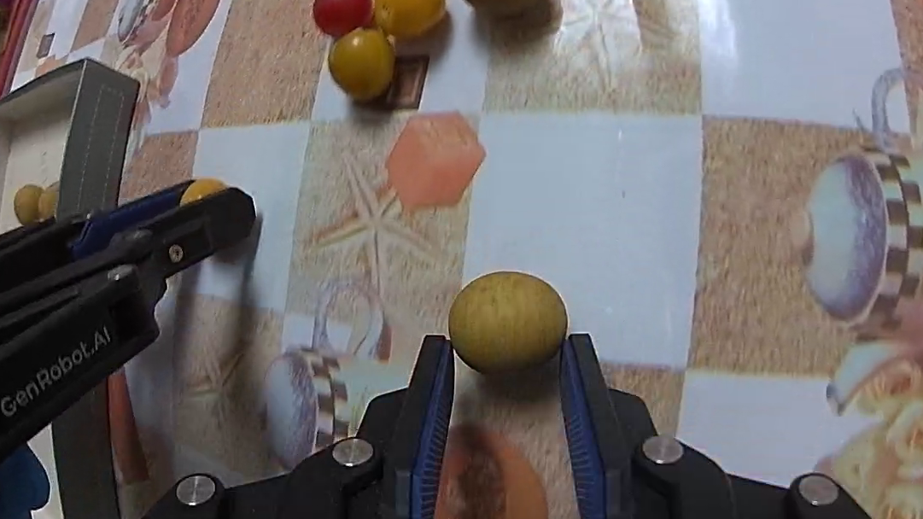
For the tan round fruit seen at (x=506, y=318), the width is 1.1 inches.
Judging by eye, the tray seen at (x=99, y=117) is 7.6 inches from the camera.
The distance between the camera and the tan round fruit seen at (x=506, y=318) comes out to 4.4 inches.
